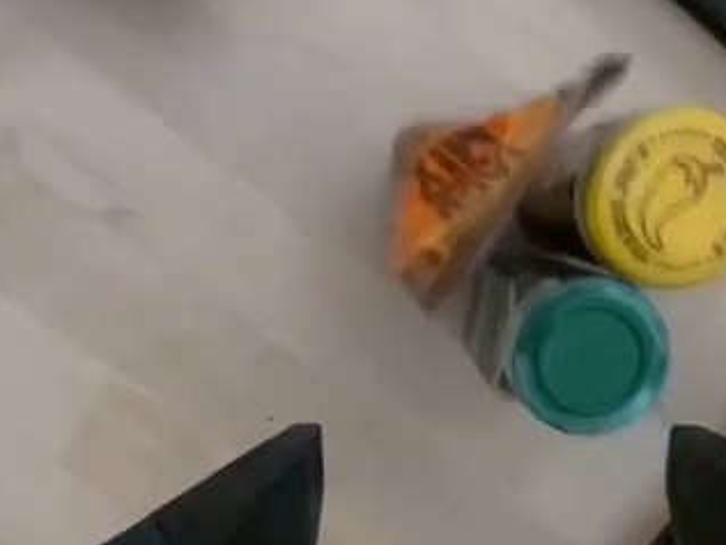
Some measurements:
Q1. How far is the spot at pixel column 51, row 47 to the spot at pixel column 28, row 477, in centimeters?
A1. 17.2 centimeters

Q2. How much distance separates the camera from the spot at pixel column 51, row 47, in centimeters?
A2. 29.9 centimeters

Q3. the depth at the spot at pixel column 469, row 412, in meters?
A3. 0.310 meters

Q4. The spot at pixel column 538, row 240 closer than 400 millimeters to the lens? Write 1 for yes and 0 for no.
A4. 1

